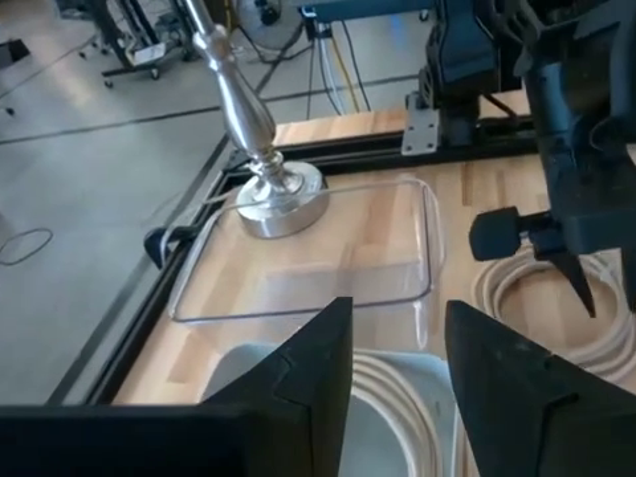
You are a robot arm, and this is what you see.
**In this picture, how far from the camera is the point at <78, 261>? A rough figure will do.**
I'd say 2.6 metres.

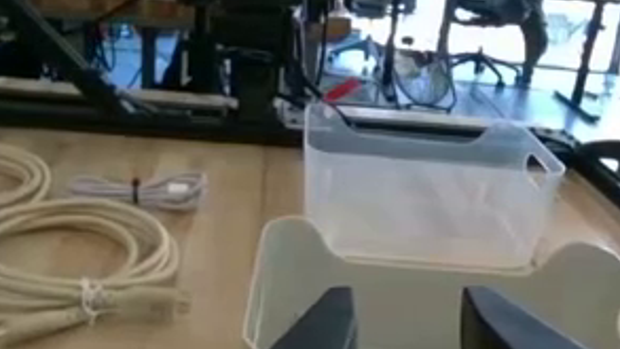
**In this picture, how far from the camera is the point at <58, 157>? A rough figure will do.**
I'd say 0.6 metres.

